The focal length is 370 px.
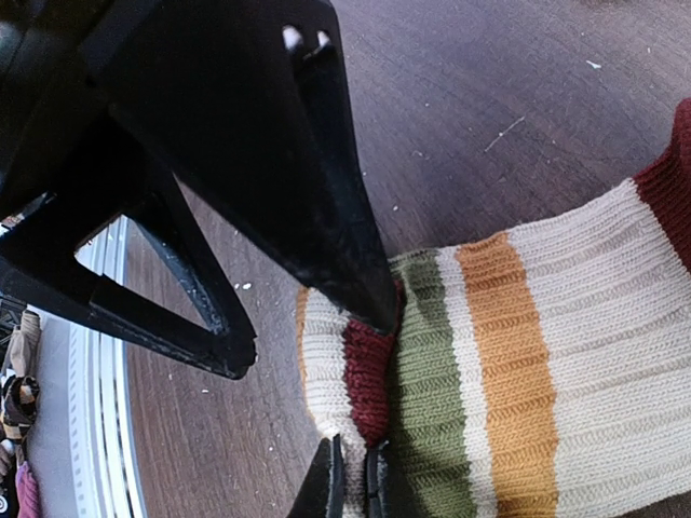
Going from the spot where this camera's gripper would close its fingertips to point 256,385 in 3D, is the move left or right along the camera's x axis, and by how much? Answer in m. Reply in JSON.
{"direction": "left", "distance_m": 0.038}

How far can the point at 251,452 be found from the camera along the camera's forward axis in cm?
12.1

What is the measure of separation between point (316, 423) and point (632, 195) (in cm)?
10.1

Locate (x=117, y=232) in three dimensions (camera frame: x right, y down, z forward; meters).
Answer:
(-0.211, -0.022, 0.285)

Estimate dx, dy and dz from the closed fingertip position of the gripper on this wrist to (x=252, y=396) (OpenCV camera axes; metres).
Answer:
(-0.040, -0.001, 0.038)

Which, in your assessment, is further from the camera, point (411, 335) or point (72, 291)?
point (411, 335)

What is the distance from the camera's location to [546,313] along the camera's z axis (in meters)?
0.080

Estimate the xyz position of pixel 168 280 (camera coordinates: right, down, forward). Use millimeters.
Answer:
(-106, 14, 196)

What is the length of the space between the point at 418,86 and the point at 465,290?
0.290 ft

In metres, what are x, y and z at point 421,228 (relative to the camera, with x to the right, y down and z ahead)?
(0.022, -0.009, 0.114)

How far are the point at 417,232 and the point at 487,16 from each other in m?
0.105

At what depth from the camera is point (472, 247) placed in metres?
0.097

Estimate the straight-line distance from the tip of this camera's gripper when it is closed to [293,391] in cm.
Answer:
3.7

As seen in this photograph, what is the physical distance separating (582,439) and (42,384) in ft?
1.693

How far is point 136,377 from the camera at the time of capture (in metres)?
0.187

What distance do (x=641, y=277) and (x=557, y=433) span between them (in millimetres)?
42

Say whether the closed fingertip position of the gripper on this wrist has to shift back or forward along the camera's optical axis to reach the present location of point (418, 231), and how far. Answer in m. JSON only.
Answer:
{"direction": "forward", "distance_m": 0.022}

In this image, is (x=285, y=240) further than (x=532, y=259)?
No

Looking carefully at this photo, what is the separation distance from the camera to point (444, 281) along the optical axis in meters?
0.097

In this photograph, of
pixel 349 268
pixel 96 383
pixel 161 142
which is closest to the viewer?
pixel 161 142

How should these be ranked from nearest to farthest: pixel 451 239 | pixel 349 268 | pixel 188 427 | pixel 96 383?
pixel 349 268 → pixel 451 239 → pixel 188 427 → pixel 96 383

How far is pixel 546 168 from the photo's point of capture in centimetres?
9.5

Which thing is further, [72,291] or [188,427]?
[188,427]

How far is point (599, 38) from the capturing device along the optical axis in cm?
9.5

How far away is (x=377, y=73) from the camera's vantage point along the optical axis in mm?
153

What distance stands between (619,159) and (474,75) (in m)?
0.064

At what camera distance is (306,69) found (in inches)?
2.95
